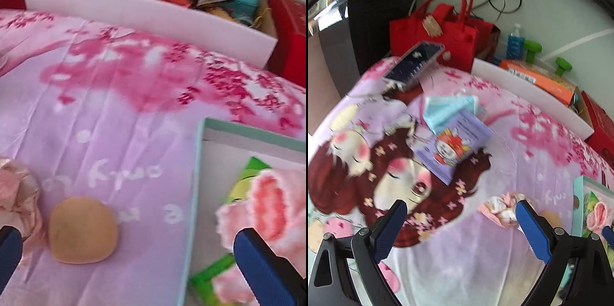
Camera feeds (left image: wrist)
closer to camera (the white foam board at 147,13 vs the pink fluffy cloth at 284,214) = pink fluffy cloth
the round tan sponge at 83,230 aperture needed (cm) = 5.0
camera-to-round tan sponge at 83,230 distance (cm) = 16.9
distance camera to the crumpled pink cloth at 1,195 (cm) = 15.5
